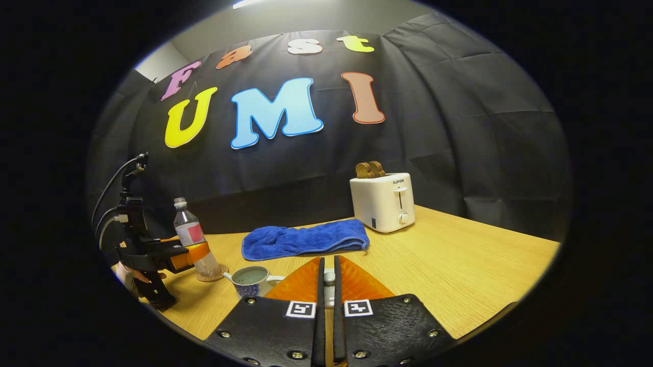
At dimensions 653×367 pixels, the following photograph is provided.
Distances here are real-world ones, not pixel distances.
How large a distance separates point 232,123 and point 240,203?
37.5cm

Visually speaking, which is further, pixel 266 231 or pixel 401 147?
pixel 401 147

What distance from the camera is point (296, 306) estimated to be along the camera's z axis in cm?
6.0

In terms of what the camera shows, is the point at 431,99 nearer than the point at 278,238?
No

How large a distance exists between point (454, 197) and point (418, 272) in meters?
0.510

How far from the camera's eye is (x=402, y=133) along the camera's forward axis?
653mm

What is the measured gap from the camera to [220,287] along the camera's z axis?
192 millimetres

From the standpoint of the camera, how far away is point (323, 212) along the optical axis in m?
0.621

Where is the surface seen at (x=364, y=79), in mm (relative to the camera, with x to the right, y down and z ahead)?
(179, -598, 622)

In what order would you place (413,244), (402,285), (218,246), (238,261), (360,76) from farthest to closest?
(360,76) → (218,246) → (238,261) → (413,244) → (402,285)

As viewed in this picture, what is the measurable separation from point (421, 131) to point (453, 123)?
0.164 m

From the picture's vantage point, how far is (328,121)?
23.57 inches

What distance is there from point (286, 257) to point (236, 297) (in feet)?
0.603

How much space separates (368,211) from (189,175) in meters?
0.738

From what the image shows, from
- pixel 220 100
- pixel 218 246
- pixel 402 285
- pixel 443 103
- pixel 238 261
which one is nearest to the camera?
pixel 402 285

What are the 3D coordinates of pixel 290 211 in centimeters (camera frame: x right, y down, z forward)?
(-14.1, 10.4, 60.4)

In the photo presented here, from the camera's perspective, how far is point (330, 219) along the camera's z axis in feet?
2.058

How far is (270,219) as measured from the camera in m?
0.596

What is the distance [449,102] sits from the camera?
1.451 feet

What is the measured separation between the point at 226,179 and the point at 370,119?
0.658m

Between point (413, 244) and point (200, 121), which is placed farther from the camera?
point (200, 121)

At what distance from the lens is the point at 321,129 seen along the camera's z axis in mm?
597

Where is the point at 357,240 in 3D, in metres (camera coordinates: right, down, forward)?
(0.064, 0.131, 0.337)
